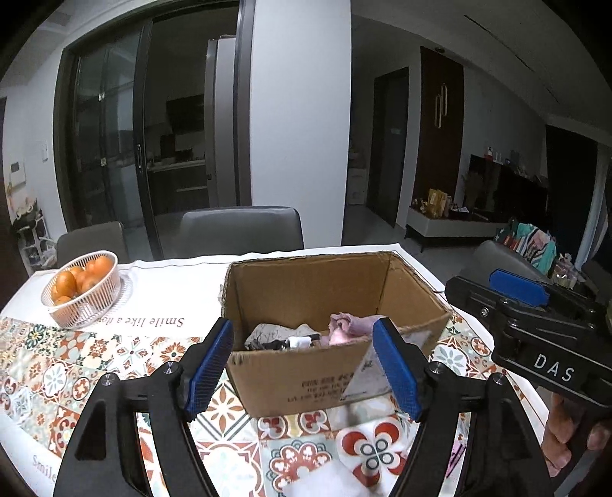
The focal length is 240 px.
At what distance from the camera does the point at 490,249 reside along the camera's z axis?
1.474 feet

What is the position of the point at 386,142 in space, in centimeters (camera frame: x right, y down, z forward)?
(112.3, -158.6, 275.0)

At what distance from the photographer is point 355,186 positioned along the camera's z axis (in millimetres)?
3401

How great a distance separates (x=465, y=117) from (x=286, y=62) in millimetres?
2274

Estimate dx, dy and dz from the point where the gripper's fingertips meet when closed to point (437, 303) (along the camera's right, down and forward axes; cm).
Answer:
(15.0, 1.4, 9.9)

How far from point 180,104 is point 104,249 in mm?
3067

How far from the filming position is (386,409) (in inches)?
10.03

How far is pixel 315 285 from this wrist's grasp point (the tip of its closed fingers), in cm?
19.7

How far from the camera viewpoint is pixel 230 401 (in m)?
0.27

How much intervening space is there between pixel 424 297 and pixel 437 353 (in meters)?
0.16

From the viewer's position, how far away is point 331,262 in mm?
313

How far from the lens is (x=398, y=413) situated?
248 millimetres

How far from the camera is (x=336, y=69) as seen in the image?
40.24 inches

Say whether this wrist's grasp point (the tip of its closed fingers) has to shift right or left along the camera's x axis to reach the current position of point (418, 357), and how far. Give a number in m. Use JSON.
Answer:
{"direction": "right", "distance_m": 0.046}

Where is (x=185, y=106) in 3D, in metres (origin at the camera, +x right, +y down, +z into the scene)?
(-1.656, -2.163, 2.476)

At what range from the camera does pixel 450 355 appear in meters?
0.33

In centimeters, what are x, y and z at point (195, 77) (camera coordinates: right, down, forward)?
(-148.9, -252.4, 226.8)

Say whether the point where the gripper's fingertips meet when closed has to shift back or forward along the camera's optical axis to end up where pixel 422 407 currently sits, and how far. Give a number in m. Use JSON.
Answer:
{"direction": "back", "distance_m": 0.072}

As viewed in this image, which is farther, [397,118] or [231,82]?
[397,118]

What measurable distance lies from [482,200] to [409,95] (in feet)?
5.17

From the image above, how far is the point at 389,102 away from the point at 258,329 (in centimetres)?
325.6

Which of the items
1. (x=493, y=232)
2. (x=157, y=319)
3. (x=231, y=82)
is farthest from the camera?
(x=493, y=232)

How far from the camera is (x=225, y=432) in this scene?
0.22m

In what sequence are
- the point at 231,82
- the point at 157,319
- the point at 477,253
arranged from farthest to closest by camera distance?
the point at 231,82 > the point at 477,253 > the point at 157,319

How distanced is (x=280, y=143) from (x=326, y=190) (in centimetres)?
40.5

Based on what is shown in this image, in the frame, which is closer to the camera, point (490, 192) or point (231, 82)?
point (231, 82)

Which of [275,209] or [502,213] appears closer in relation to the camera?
[275,209]
